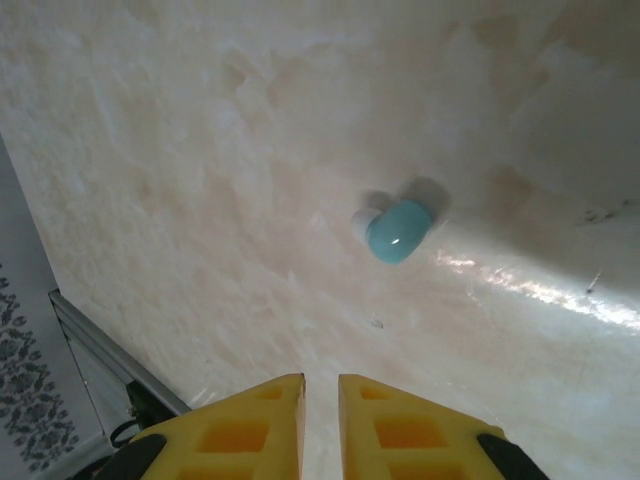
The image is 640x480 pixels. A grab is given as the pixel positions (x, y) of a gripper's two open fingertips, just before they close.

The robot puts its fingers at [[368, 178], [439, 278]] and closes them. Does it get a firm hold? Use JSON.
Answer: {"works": true}

